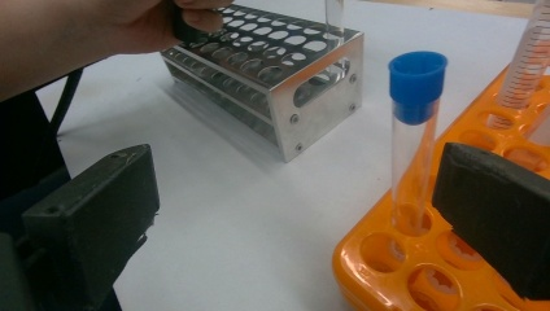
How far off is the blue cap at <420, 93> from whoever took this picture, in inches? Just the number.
3.3
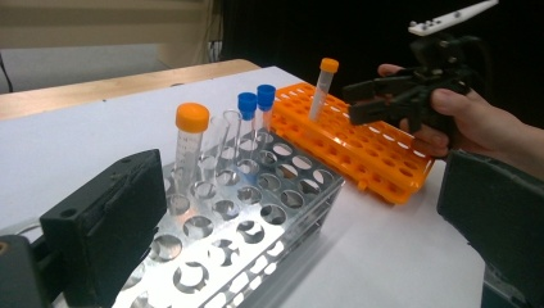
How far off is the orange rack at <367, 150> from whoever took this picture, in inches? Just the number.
14.0
